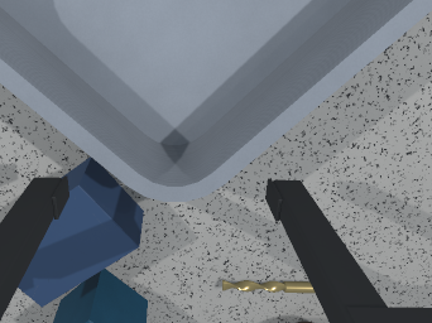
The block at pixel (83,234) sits 0.058 m from the gripper's fingertips.
